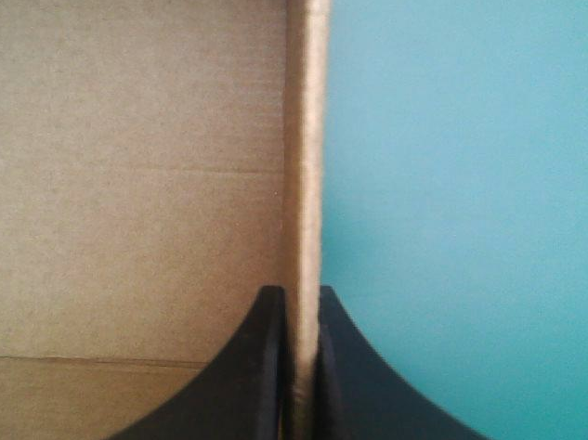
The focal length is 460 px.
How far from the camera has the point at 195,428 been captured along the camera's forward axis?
63 millimetres

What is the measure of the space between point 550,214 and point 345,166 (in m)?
0.099

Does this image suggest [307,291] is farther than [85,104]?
No

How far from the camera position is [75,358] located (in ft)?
0.594

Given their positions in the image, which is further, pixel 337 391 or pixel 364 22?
pixel 364 22

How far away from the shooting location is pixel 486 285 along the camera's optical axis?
0.722 ft

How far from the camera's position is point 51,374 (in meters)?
0.179

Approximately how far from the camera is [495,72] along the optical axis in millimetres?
208

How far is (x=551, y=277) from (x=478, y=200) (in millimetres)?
51

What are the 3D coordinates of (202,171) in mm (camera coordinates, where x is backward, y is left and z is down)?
(-174, 35, -19)

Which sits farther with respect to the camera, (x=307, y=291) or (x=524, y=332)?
(x=524, y=332)

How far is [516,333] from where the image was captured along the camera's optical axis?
222 mm

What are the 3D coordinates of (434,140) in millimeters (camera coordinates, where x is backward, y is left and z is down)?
(-210, -64, -36)

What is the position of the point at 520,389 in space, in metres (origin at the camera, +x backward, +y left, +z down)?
(-0.224, -0.107, 0.080)

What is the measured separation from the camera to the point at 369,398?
7.3cm

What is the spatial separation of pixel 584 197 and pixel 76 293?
0.225 meters

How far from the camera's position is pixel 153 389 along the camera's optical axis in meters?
0.179

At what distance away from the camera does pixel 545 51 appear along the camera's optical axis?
0.207 metres

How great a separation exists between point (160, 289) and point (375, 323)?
100 mm

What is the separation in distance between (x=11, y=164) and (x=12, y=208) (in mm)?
17

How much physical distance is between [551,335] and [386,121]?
0.128 m
